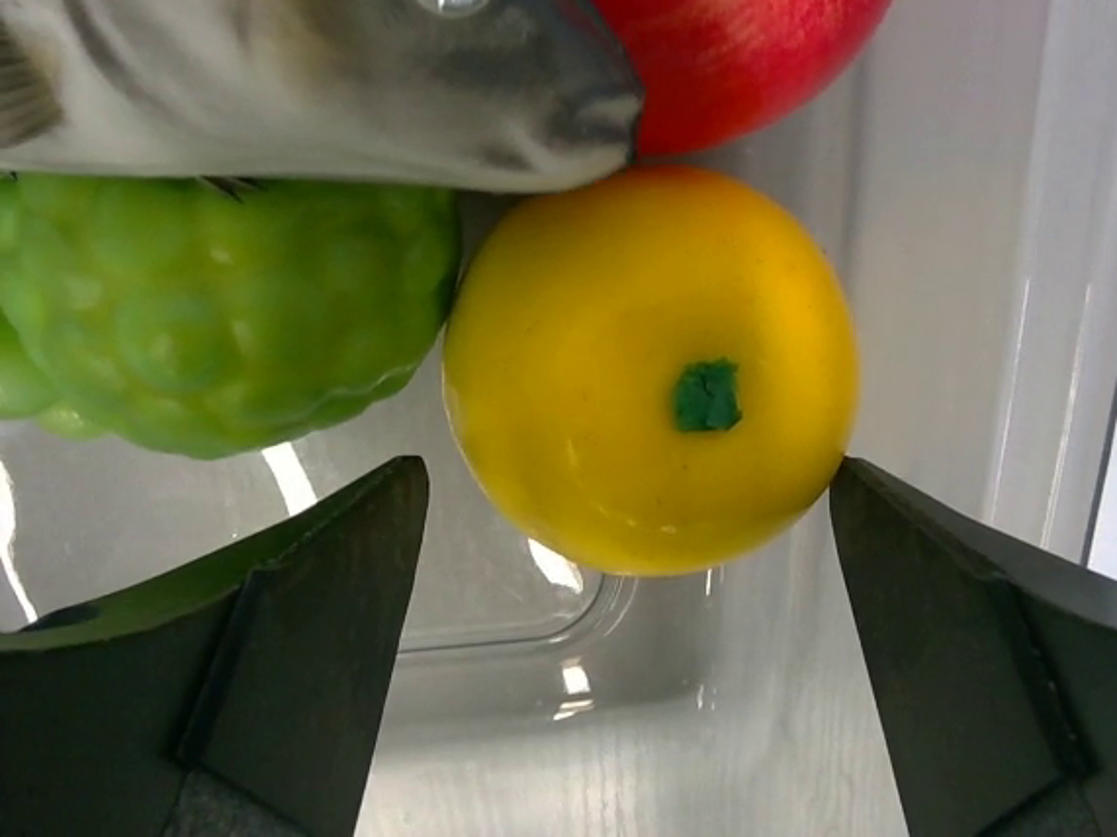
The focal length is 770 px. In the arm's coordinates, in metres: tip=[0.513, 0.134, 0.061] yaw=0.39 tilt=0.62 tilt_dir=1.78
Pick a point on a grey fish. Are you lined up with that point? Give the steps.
Grey fish: pixel (366, 40)
Going straight down, the gripper lands at: (624, 475)
Gap right in the image ~ -0.031 m
Gap up in the image ~ 0.070 m
Image right, in the arm's axes = (cos(yaw), sin(yaw)) = (cos(0.39), sin(0.39)) = (0.925, 0.380)
Image up, in the arm's axes = (-sin(yaw), cos(yaw)) = (-0.380, 0.925)
Move = gap right * image right + gap up * image up = -0.031 * (0.925, 0.380) + 0.070 * (-0.380, 0.925) = (-0.055, 0.053) m
New position = tip + move = (0.513, 0.134) + (-0.055, 0.053) = (0.458, 0.187) m
Length of the move = sqrt((-0.055)**2 + 0.053**2) = 0.076 m
Lined up (within 0.02 m)? 0.076 >= 0.02, so no
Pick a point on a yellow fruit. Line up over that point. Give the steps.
Yellow fruit: pixel (640, 308)
Going straight down, the gripper lands at: (624, 475)
Gap right in the image ~ 0.001 m
Gap up in the image ~ 0.036 m
Image right, in the arm's axes = (cos(yaw), sin(yaw)) = (cos(0.39), sin(0.39)) = (0.925, 0.380)
Image up, in the arm's axes = (-sin(yaw), cos(yaw)) = (-0.380, 0.925)
Move = gap right * image right + gap up * image up = 0.001 * (0.925, 0.380) + 0.036 * (-0.380, 0.925) = (-0.013, 0.034) m
New position = tip + move = (0.513, 0.134) + (-0.013, 0.034) = (0.500, 0.168) m
Length of the move = sqrt((-0.013)**2 + 0.034**2) = 0.036 m
Lined up before moving (within 0.02 m)? 0.036 >= 0.02, so no
